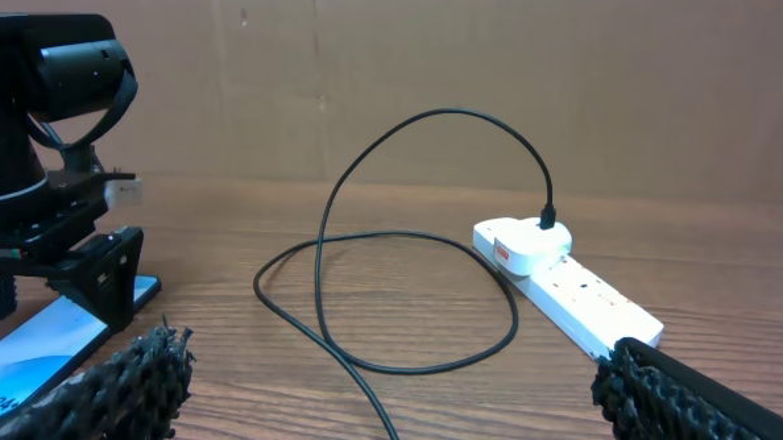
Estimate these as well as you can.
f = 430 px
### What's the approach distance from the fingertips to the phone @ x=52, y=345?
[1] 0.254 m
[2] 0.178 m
2

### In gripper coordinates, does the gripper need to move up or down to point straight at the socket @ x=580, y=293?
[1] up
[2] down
2

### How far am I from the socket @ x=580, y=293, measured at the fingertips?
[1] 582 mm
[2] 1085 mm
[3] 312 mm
3

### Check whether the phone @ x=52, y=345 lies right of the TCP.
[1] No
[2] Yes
1

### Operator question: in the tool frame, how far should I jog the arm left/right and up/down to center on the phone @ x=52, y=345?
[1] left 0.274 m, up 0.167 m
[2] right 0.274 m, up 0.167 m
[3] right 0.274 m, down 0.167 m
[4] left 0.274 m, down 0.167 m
4

